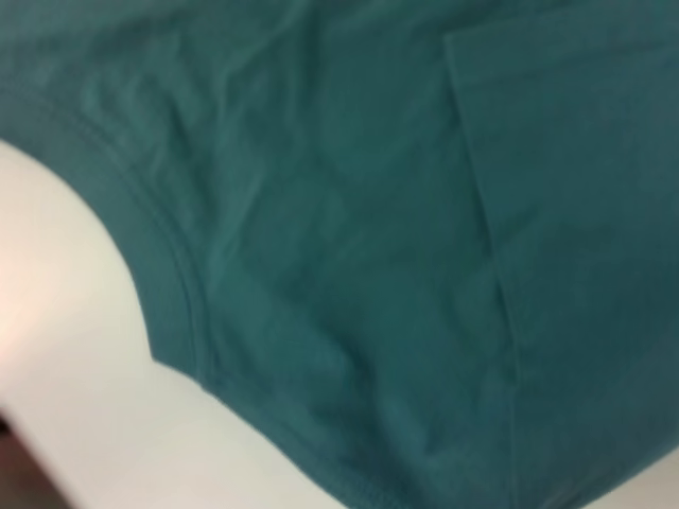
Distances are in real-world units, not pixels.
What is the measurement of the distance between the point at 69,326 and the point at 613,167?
0.221 meters

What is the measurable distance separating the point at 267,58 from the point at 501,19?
0.304 feet

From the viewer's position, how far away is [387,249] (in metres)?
0.240

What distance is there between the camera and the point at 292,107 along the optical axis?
256 millimetres

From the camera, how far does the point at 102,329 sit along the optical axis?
0.866 feet

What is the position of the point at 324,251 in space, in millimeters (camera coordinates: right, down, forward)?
(-8, -2, 243)

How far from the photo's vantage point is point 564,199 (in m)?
0.233

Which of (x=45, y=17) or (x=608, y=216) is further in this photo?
(x=45, y=17)

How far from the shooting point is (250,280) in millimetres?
244

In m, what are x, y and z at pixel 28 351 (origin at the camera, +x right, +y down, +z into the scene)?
(-0.132, 0.040, 0.270)

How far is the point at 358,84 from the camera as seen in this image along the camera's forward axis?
0.255 metres

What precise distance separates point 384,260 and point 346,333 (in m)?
0.031

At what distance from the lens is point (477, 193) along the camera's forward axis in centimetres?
24.0

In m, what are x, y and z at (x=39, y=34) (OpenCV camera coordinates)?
(-0.131, -0.096, 0.279)

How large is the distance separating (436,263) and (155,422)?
0.417ft

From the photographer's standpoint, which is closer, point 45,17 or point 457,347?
point 457,347

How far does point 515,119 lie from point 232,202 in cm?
11.3

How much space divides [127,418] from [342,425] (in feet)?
0.296

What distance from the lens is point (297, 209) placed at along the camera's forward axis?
24.8 centimetres

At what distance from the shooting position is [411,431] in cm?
22.6
